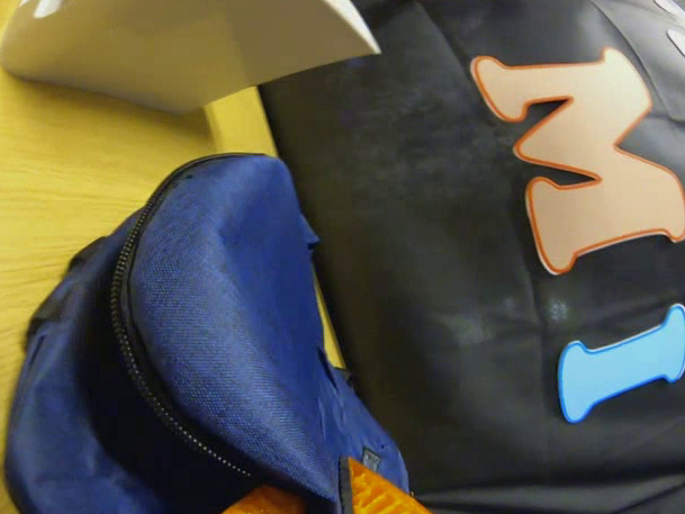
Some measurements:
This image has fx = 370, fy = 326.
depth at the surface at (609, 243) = 0.450 metres
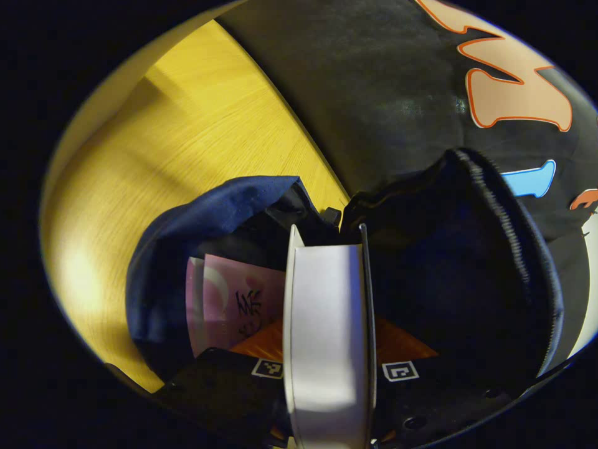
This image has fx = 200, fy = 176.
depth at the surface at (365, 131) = 0.318 metres
